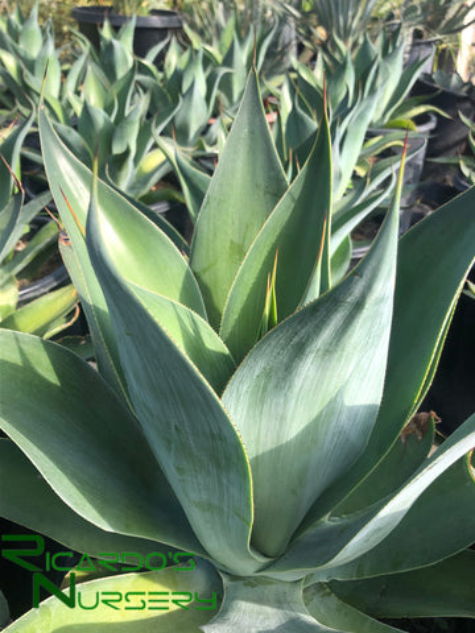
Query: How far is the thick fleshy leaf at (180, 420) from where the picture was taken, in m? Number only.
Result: 0.758
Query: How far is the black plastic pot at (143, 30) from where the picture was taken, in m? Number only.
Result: 3.483
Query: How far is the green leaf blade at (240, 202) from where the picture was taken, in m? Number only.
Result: 0.924
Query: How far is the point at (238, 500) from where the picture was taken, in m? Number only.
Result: 0.784
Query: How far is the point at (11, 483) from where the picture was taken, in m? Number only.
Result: 0.911
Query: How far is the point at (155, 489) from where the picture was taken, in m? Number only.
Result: 0.906
